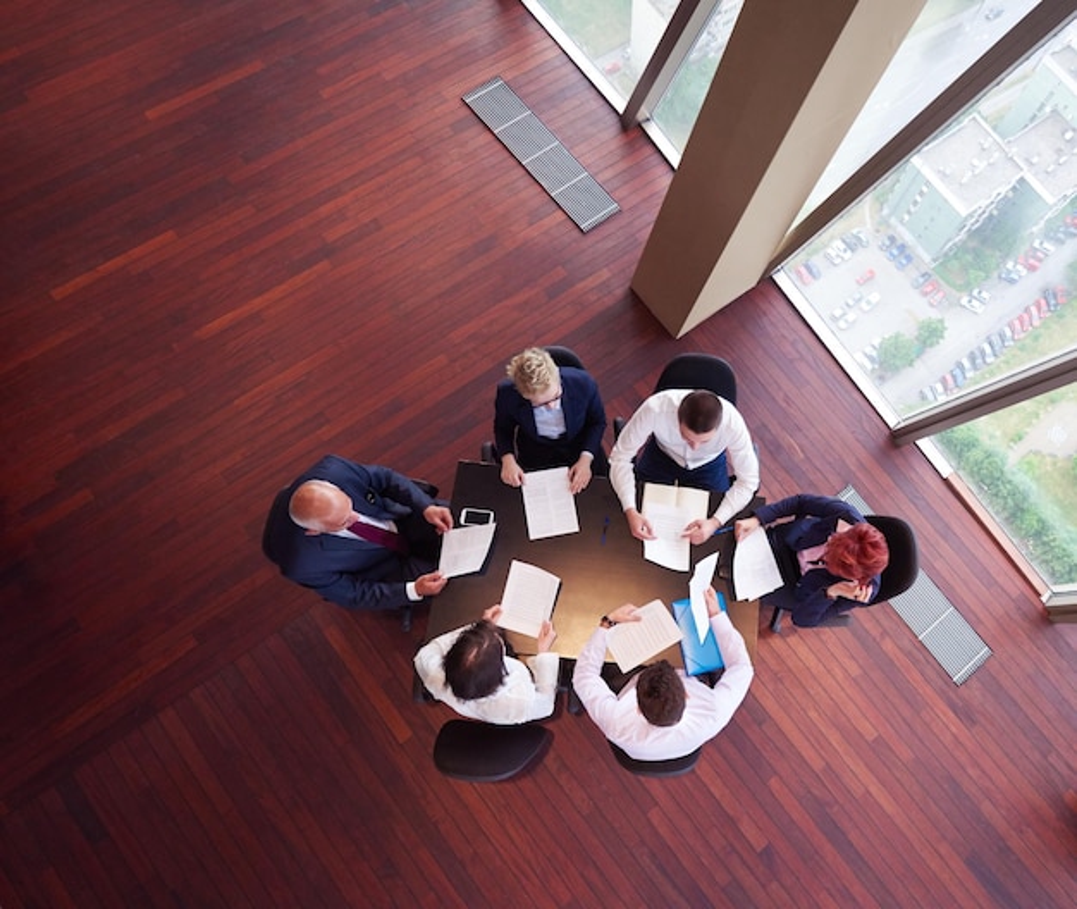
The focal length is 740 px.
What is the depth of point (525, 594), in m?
3.018
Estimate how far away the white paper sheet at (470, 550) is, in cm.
309.8
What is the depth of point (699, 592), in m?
3.021
